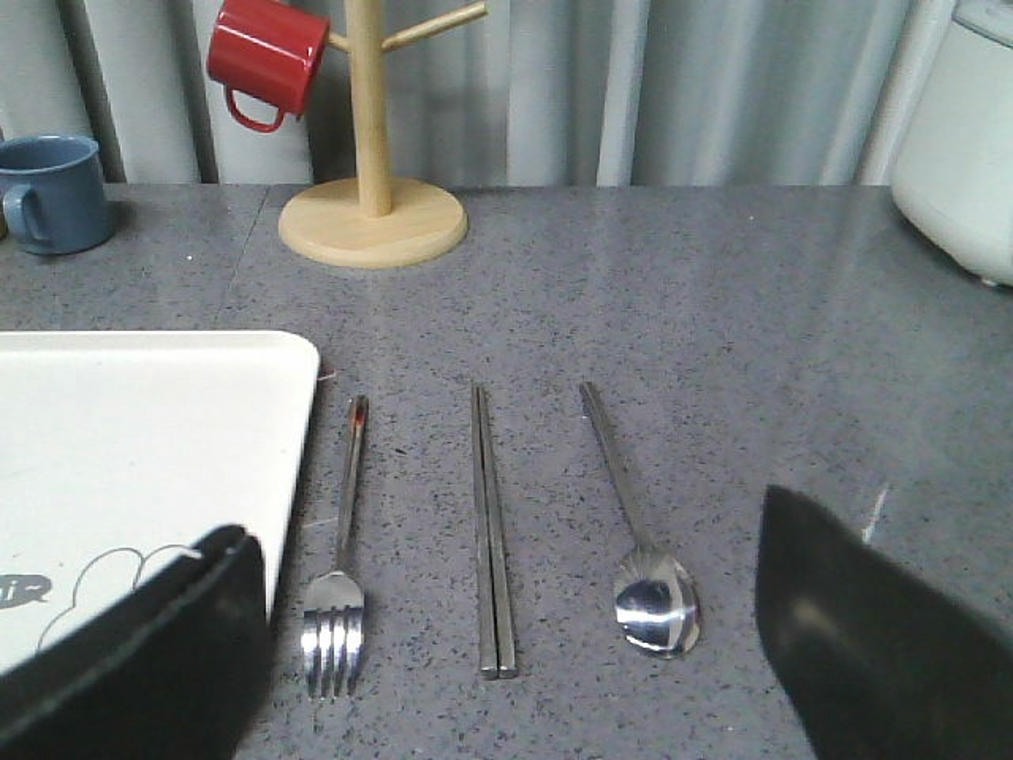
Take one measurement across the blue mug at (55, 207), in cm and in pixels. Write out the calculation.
True span ≈ 8.8 cm
Edge pixels: (46, 137), (62, 251)
Span in the image = sqrt((62 - 46)^2 + (251 - 137)^2) = 115 px
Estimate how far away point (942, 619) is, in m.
0.081
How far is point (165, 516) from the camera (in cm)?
37.0
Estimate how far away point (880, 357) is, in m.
0.508
